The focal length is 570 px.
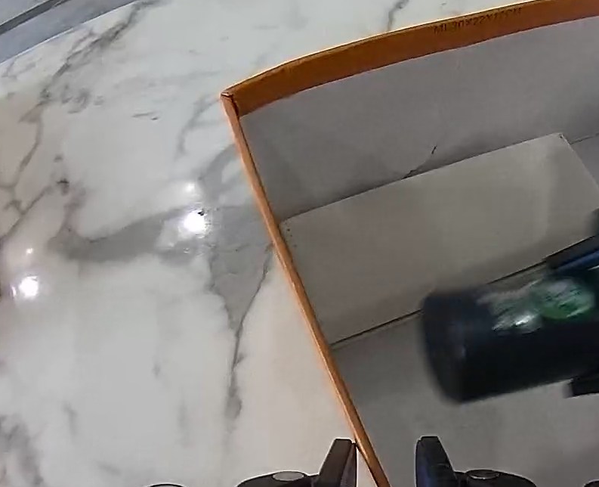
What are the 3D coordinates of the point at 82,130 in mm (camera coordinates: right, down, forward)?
(-154, -82, 374)

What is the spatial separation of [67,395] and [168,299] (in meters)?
0.075

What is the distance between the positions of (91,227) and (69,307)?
0.170 ft

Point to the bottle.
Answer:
(594, 327)

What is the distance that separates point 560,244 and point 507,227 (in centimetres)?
2.6

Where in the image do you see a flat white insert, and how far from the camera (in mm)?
[443, 237], 245 mm

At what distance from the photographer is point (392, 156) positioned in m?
0.252

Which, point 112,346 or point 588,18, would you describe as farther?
point 112,346

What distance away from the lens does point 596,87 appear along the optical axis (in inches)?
10.04

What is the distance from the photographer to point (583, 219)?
0.240 metres

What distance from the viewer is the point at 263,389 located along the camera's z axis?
0.257m

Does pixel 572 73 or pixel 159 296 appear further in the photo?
pixel 159 296

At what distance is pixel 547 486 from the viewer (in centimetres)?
20.9

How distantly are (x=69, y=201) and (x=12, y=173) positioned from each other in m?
0.070

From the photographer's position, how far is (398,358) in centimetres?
24.9

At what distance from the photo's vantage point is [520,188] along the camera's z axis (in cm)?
25.1

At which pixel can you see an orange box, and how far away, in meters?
(450, 32), 0.205 meters

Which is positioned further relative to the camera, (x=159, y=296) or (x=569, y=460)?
(x=159, y=296)

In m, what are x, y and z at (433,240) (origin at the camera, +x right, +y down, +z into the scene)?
(0.059, -0.002, 0.245)

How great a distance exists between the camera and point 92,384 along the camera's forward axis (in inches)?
10.77
